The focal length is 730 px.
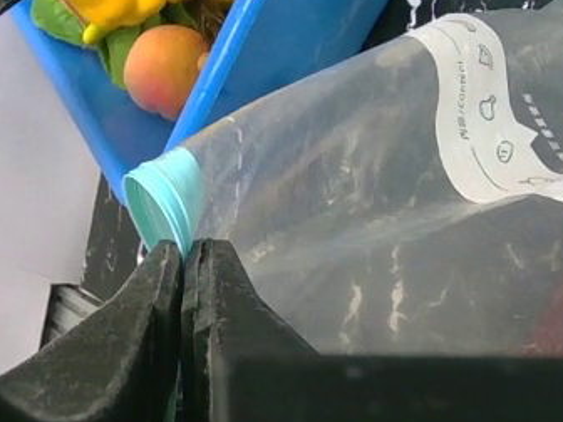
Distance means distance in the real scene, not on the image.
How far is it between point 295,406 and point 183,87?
506 millimetres

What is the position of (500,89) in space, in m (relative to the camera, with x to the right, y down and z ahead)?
(0.068, -0.039, 0.233)

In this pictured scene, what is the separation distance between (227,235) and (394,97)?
0.078m

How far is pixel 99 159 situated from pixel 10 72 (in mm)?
293

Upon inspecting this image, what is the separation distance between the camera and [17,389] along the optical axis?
0.247 ft

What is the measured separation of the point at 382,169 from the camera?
0.200m

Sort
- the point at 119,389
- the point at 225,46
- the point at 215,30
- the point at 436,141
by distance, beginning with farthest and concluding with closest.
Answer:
1. the point at 215,30
2. the point at 225,46
3. the point at 436,141
4. the point at 119,389

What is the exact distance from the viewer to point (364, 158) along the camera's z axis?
7.79 inches

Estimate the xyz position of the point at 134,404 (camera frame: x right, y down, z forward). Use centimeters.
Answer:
(-1.7, 2.2, 8.1)

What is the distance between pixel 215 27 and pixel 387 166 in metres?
0.376

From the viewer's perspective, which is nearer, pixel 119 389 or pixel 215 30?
pixel 119 389

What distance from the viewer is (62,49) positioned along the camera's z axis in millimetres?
601

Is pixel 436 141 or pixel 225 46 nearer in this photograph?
pixel 436 141

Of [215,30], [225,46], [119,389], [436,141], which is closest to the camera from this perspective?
[119,389]

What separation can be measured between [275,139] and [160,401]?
89 mm

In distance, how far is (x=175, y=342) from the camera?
12.2cm

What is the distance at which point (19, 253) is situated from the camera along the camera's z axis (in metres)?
0.756

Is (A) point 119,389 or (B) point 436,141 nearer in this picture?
(A) point 119,389

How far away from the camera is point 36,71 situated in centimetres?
73.3

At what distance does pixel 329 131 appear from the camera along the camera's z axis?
0.192m

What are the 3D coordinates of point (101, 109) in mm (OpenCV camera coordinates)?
(-136, -77, 537)

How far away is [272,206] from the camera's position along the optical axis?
0.174 m

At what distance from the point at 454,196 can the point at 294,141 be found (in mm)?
55
